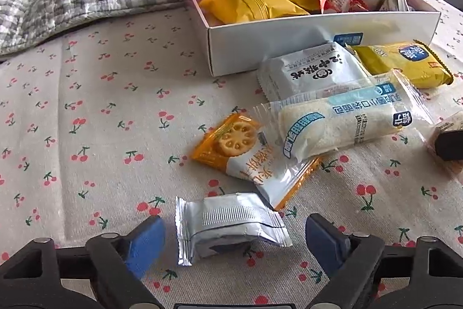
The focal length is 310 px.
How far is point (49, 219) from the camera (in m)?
0.176
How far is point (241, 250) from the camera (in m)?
0.161
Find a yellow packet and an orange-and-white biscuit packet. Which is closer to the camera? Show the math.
Yellow packet: pixel (415, 60), depth ≈ 22.6 cm
Orange-and-white biscuit packet: pixel (238, 148), depth ≈ 19.4 cm
Compare the depths: 19.4 < 22.6
Closer to the camera: orange-and-white biscuit packet
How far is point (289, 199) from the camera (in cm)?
18.1
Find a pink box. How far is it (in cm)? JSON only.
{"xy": [231, 47], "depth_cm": 23.6}
